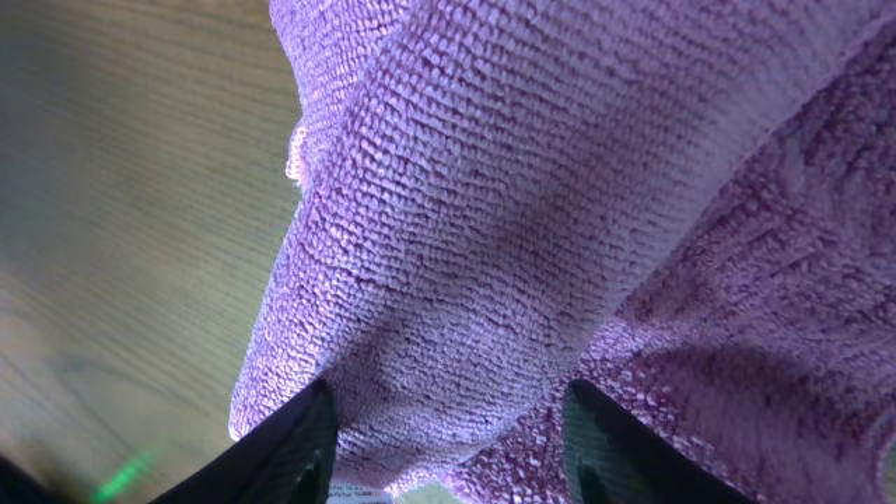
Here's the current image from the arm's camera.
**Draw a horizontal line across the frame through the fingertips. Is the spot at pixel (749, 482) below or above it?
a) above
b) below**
b)

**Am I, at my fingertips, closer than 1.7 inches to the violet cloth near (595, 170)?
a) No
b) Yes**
a)

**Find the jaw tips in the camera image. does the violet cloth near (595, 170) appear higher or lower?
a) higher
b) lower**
a)

